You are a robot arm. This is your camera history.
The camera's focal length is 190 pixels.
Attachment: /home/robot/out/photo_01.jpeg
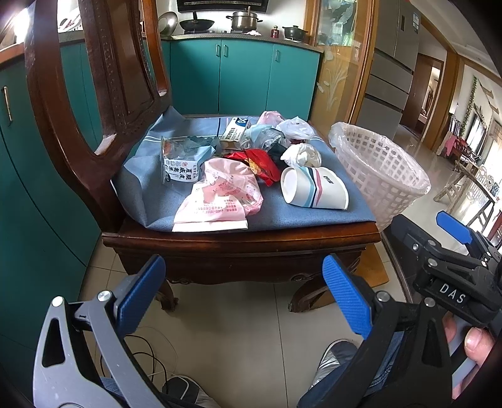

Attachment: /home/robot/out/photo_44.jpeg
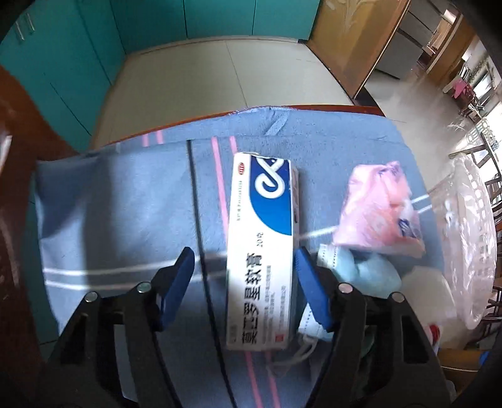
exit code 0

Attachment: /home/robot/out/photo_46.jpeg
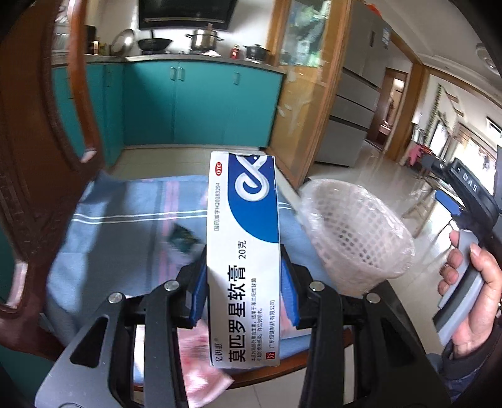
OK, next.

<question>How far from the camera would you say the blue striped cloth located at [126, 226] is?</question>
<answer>0.289m</answer>
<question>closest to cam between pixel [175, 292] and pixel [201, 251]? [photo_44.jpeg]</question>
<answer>Pixel [175, 292]</answer>
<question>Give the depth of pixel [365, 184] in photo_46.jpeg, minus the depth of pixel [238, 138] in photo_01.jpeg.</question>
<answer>1.301m</answer>
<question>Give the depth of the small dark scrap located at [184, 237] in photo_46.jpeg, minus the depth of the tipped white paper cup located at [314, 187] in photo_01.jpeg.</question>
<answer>0.050m</answer>
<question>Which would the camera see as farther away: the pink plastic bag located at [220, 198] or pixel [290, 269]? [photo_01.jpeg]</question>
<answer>Pixel [290, 269]</answer>
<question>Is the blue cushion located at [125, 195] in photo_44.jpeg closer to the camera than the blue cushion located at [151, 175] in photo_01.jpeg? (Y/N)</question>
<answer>Y</answer>
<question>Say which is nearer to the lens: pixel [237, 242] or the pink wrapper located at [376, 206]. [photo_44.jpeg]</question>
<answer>The pink wrapper located at [376, 206]</answer>
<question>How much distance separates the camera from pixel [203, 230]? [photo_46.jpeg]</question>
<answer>0.313m</answer>
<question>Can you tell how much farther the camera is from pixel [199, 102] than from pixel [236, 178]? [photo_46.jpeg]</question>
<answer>1.217m</answer>
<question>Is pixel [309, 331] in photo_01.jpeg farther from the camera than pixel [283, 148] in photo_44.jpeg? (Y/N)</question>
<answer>Y</answer>
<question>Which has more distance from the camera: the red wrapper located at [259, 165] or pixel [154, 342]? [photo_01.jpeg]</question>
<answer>Pixel [154, 342]</answer>
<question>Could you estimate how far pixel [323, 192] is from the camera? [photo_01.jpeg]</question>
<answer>0.246m</answer>
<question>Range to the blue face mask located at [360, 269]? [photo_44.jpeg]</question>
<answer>0.091m</answer>
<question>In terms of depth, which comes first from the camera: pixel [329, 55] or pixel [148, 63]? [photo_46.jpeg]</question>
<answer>Pixel [329, 55]</answer>
